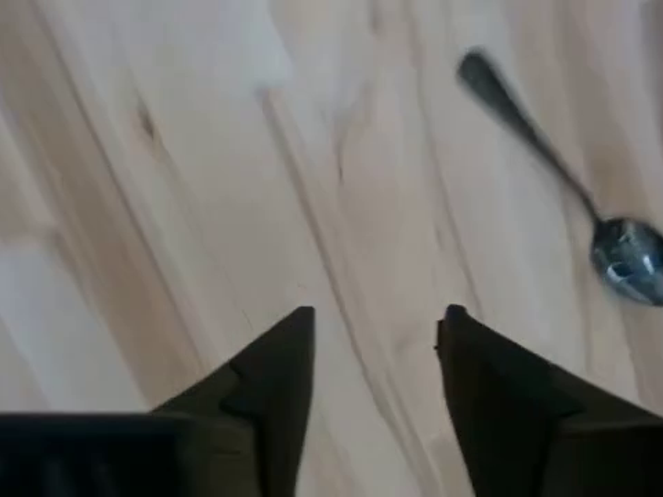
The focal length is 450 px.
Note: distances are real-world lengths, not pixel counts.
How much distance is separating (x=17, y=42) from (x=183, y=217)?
10.6 cm

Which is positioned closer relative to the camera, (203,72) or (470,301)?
(203,72)

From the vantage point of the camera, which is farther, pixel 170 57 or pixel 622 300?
pixel 622 300

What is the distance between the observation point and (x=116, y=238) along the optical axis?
219mm

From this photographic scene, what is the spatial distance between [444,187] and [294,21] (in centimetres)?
11.0

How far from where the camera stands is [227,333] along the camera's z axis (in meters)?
0.232

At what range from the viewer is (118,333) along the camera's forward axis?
226 mm

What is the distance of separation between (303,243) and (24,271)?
13.6 cm

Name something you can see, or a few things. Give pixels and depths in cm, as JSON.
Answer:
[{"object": "lone silver spoon", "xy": [578, 187], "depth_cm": 24.1}]

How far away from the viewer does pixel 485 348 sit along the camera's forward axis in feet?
0.263

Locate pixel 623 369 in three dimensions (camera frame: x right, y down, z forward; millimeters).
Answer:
(173, 71, 262)

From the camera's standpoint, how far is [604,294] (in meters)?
0.253

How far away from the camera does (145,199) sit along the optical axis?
0.218 metres

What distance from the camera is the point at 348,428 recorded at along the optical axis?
248 mm

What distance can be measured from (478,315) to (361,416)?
86 millimetres

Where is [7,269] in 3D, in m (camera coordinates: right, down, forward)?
(-0.157, 0.010, 0.215)

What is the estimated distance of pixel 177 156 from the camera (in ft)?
0.711
